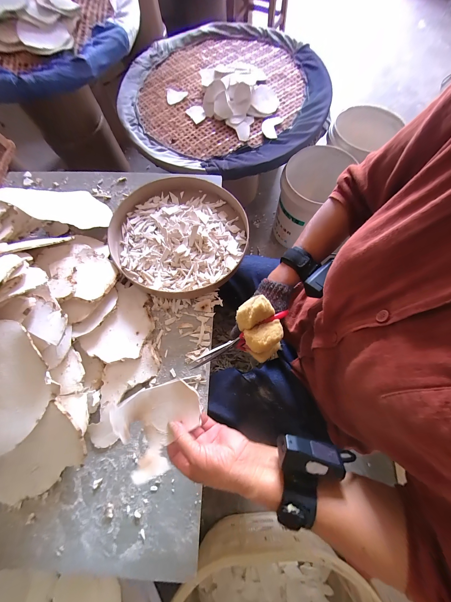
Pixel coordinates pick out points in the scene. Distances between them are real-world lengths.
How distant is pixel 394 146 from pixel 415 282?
182 mm

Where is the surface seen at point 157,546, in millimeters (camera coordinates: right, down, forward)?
(-111, 399, 337)

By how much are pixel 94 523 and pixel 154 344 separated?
0.305 metres

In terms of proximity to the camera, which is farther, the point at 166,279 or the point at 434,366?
the point at 166,279

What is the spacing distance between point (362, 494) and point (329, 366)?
13.7cm

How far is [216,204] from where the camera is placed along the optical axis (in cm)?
51.6

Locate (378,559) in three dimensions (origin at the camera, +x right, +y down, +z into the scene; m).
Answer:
(0.145, 0.245, 0.197)

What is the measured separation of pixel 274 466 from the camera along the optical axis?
0.812 ft

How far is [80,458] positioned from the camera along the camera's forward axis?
29.5 cm

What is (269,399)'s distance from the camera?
15.92 inches

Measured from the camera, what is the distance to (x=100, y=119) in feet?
3.032

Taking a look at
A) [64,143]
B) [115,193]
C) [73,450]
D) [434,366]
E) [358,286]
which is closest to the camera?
[434,366]

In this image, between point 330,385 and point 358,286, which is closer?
point 358,286

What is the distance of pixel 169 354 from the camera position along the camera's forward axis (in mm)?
424

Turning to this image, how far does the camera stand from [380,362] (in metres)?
0.203

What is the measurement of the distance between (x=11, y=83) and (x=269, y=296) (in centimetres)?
95.4

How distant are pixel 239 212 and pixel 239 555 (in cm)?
89.0

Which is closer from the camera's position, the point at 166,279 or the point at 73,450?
the point at 73,450

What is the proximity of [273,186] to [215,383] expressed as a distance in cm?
103.6

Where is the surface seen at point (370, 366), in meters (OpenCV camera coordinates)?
(0.148, 0.067, 0.211)

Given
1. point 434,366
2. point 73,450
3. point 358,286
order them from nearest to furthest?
point 434,366, point 358,286, point 73,450

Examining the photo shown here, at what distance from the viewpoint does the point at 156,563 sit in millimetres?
335

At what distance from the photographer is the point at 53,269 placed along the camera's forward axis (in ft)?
1.286
